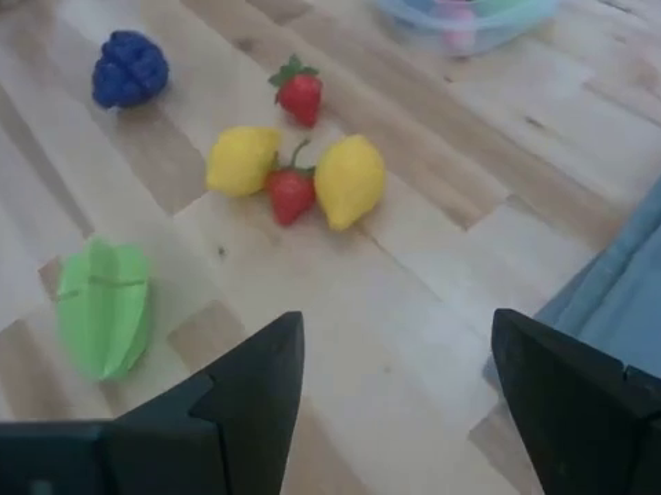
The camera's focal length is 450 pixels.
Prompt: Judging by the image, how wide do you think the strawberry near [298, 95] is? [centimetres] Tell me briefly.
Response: The strawberry near [298, 95] is approximately 4.0 centimeters in width.

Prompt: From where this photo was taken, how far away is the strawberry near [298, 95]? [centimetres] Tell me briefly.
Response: The range from the camera to the strawberry near [298, 95] is 31.9 centimeters.

